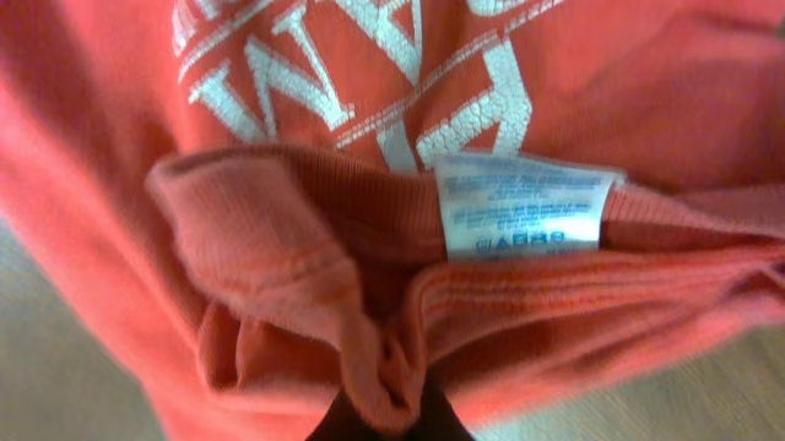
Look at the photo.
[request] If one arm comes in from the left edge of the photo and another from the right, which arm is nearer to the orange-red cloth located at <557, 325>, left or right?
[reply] right
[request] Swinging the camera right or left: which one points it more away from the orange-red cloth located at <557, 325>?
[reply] left
